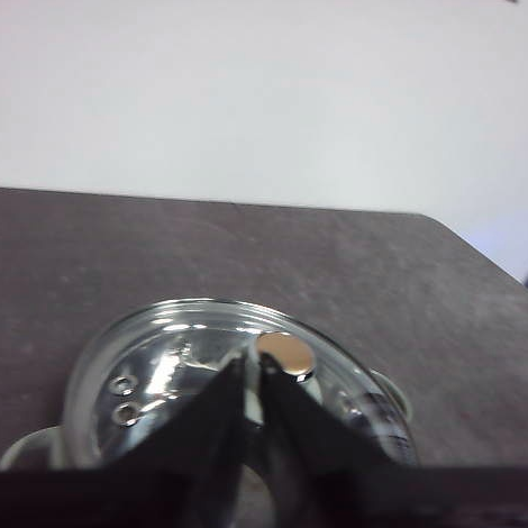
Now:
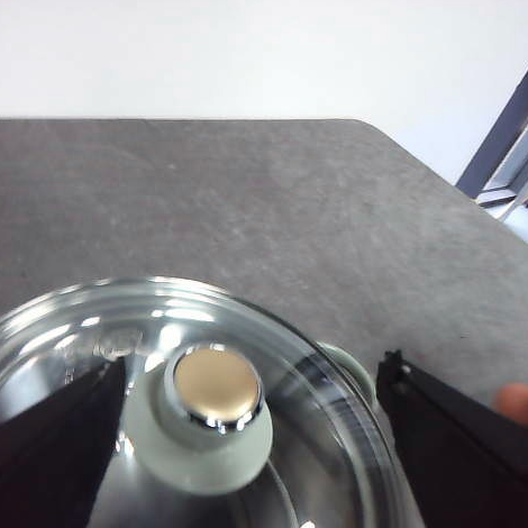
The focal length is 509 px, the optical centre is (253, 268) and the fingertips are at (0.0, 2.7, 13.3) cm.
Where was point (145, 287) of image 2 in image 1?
[234, 308]
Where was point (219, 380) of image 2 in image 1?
[285, 352]
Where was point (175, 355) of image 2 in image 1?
[256, 335]
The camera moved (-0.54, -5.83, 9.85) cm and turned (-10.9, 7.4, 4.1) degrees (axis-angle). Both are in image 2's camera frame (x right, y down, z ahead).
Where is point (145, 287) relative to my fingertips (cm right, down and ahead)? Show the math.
In image 1: (234, 308)
Lens distortion: small
Corrected for the turn = (234, 308) rotated by (10.9, -7.4, -4.1) degrees = (167, 214)
Disparity in y = 214 - 287 = -73 px
Pixels from centre = 214 - 268 = -54 px
Depth = (focal length * move down - pixels from centre * move ahead) / disparity = (509 * (-5.83) - (-54) * 9.85) / (-73) = (-2967.47 - (-531.9)) / (-73) = -2435.57 / (-73) = 33.4 cm
Right of the camera = (x - centre x) * depth / focal length = (145 - 253) * 33.4 / 509 = -7.1 cm
Down from the camera = (y - centre y) * depth / focal length = (287 - 268) * 33.4 / 509 = 1.2 cm
Offset = (right, down, depth) - fingertips = (-7.1, 1.2, 33.4) - (0.0, 2.7, 13.3) = (-7.1, -1.5, 20.1) cm
Between the fingers? no
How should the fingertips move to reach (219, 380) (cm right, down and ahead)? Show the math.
In image 1: (285, 352)
Lens distortion: small
Corrected for the turn = (285, 352) rotated by (10.9, -7.4, -4.1) degrees = (221, 254)
Disparity in y = 254 - 380 = -126 px
Pixels from centre = 254 - 268 = -14 px
Depth = (focal length * move down - pixels from centre * move ahead) / disparity = (509 * (-5.83) - (-14) * 9.85) / (-126) = (-2967.47 - (-137.9)) / (-126) = -2829.57 / (-126) = 22.5 cm
Right of the camera = (x - centre x) * depth / focal length = (219 - 253) * 22.5 / 509 = -1.5 cm
Down from the camera = (y - centre y) * depth / focal length = (380 - 268) * 22.5 / 509 = 5.0 cm
Offset = (right, down, depth) - fingertips = (-1.5, 5.0, 22.5) - (0.0, 2.7, 13.3) = (-1.5, 2.3, 9.2) cm
Between the fingers? no
